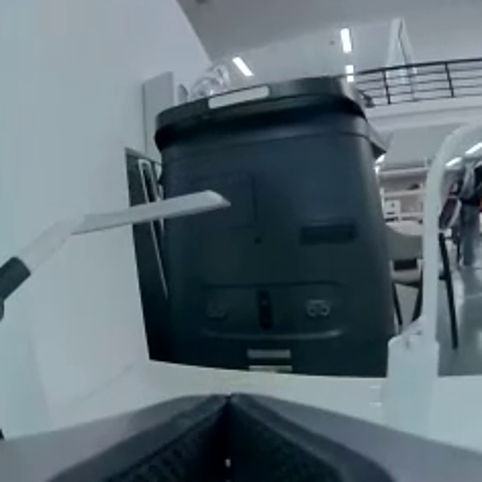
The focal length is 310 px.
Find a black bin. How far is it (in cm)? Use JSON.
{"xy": [278, 284], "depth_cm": 64.5}
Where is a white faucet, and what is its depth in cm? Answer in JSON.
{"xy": [415, 352], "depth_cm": 28.6}
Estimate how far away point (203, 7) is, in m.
4.958
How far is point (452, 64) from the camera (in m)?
4.285
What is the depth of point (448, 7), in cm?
390.6
